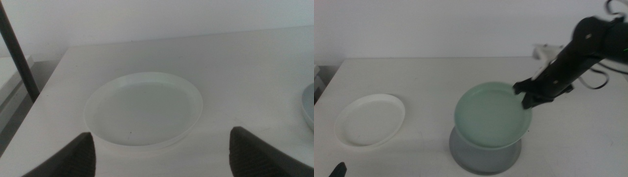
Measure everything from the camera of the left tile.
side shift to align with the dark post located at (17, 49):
24 centimetres left
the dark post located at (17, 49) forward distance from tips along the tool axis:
29 centimetres
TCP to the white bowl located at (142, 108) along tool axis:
23 centimetres
